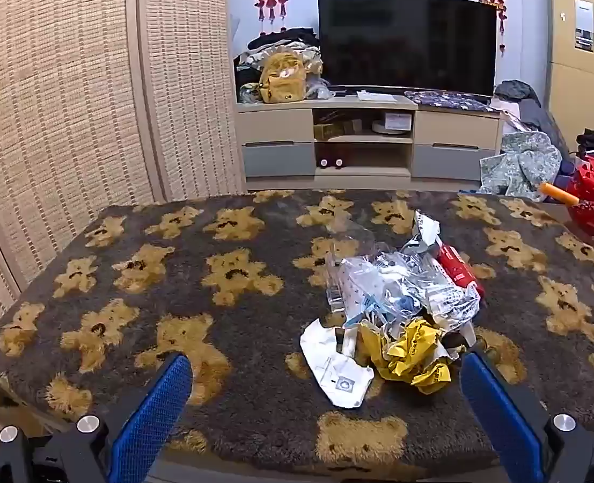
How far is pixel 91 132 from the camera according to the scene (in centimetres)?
66.7

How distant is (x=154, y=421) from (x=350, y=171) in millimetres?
1706

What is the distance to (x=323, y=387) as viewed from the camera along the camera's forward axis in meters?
0.285

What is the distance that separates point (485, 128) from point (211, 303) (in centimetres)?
162.2

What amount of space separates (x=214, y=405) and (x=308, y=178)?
1547 millimetres

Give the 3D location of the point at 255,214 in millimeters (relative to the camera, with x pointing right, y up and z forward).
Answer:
(-80, 51, 626)

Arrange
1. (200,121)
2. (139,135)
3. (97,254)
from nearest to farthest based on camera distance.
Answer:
(97,254), (139,135), (200,121)

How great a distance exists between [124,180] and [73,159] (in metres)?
0.159

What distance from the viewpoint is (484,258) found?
1.462 feet

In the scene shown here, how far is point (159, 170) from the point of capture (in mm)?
843

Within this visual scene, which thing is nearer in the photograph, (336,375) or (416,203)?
(336,375)

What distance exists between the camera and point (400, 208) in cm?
60.8

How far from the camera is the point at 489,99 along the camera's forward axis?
1649mm

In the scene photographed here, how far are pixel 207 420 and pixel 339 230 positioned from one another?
0.370 meters

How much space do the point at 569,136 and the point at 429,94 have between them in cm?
91.3

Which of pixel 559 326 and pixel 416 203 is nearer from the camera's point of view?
pixel 559 326

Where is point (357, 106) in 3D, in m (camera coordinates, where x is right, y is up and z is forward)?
(0.285, 0.670, 1.524)

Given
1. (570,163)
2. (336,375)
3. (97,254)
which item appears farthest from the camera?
(570,163)

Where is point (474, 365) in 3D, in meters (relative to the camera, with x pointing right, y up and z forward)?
(0.056, -0.039, 0.089)

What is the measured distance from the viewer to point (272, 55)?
1.566m

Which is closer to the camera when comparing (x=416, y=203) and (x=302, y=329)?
(x=302, y=329)

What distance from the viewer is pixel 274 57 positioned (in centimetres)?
155.3

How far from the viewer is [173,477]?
0.439 m
